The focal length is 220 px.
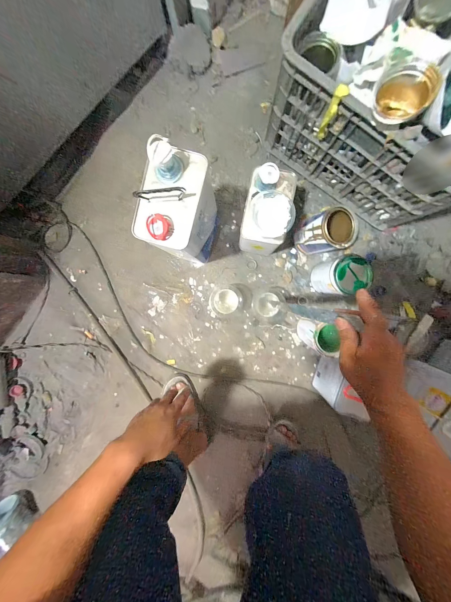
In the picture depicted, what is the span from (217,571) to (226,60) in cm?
174.5

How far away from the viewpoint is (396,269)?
0.71 m

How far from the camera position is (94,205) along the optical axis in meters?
0.72

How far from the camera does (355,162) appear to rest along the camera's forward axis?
51.7cm

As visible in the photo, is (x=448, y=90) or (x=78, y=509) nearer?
(x=78, y=509)

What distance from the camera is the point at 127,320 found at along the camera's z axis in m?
0.71

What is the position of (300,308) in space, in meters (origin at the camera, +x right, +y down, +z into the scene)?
(0.143, 0.015, 0.415)

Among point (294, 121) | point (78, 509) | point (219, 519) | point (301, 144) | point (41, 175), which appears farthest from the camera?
point (219, 519)

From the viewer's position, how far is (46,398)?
0.73 meters

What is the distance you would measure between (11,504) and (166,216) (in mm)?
1077

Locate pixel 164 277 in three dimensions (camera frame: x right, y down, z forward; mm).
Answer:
(-200, -78, 708)

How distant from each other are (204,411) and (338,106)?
2.768 ft

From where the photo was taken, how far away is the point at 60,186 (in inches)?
28.10

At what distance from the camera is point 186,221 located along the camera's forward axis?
15.43 inches

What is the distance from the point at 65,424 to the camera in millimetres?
745

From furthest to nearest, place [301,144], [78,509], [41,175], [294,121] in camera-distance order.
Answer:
[41,175], [301,144], [294,121], [78,509]

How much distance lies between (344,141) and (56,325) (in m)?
0.97

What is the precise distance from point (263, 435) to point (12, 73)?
45.84 inches

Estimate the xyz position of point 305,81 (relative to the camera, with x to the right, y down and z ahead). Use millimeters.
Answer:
(155, -425, 420)

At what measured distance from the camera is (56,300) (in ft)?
2.35

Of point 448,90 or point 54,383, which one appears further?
point 54,383

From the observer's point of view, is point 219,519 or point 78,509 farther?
point 219,519

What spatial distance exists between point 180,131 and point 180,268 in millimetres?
432
